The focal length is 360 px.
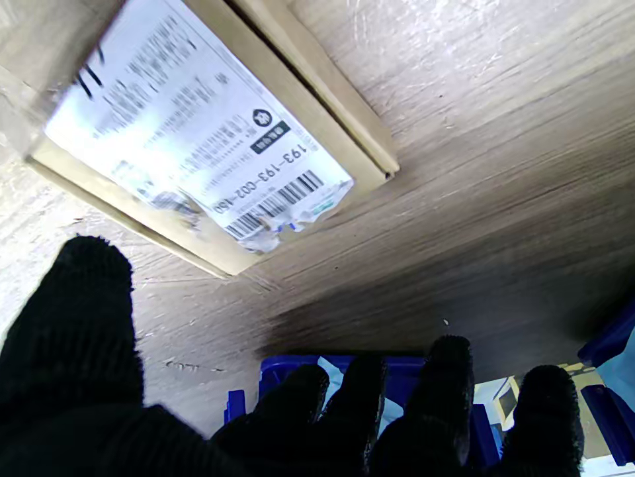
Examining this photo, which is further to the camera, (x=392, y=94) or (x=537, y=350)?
(x=537, y=350)

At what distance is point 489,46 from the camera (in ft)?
0.483

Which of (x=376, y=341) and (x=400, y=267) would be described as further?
(x=376, y=341)

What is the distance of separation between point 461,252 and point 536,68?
0.402 feet

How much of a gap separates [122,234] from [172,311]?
0.296 feet

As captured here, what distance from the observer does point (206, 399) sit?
0.436 meters

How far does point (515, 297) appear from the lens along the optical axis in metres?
0.284

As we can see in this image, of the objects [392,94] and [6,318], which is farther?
[6,318]

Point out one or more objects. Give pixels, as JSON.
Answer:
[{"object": "white label", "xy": [196, 128]}]

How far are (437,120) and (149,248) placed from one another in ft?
0.612

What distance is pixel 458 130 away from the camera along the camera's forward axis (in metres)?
0.176

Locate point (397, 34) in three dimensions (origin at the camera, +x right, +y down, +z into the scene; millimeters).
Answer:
(32, -81, 143)

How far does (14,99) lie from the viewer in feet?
0.526

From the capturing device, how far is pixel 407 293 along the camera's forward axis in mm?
275

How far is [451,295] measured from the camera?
27.9 centimetres

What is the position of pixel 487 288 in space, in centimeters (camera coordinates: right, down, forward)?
(13.2, 3.9, 27.3)

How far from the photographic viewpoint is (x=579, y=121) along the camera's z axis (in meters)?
0.173

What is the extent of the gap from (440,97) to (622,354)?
309 mm
